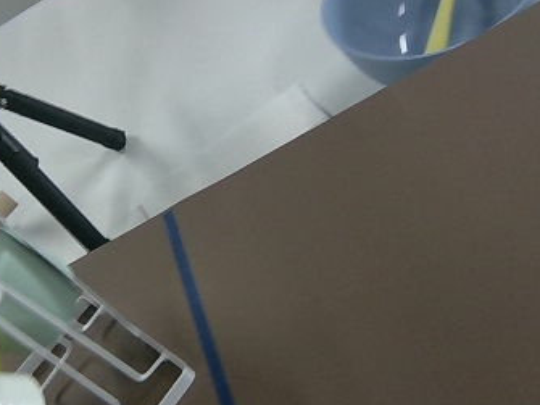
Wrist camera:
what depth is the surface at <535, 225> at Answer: 18.9 inches
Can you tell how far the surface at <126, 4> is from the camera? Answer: 39.4 inches
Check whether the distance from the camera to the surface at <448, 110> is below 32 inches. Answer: yes
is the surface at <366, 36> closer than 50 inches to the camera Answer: yes
